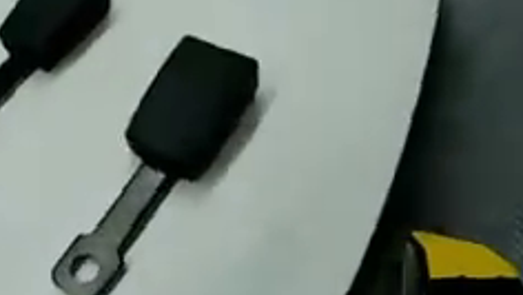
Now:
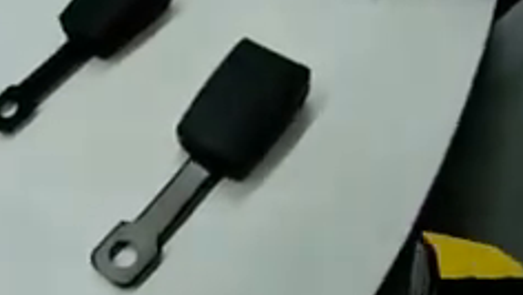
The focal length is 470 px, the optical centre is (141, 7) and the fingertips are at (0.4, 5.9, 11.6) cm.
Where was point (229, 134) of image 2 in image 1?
[179, 134]
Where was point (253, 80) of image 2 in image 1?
[199, 78]
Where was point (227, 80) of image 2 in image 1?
[172, 80]
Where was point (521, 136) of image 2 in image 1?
[481, 106]
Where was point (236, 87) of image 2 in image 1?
[182, 86]
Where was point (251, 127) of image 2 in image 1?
[202, 126]
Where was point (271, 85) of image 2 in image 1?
[218, 81]
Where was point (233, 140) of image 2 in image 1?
[185, 141]
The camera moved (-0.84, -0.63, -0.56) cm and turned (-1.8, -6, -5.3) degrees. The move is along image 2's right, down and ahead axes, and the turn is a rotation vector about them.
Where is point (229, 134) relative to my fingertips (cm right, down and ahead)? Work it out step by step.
Match in image 1: (179, 134)
Lens distortion: too large to triangulate
Depth by eye: about 23.1 cm
Right of the camera: about 4.5 cm
Down from the camera: about 6.5 cm
From the fingertips = (right, down, depth) - fingertips = (4.5, 6.5, 23.1) - (0.4, 5.9, 11.6) = (4.1, 0.6, 11.5) cm
If I closed now, would that point be between the fingertips? no
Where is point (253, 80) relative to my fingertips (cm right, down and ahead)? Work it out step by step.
Match in image 1: (199, 78)
Lens distortion: too large to triangulate
Depth by eye: about 24.8 cm
Right of the camera: about 6.1 cm
Down from the camera: about 4.0 cm
From the fingertips = (right, down, depth) - fingertips = (6.1, 4.0, 24.8) - (0.4, 5.9, 11.6) = (5.7, -1.9, 13.2) cm
If I closed now, would that point be between the fingertips? no
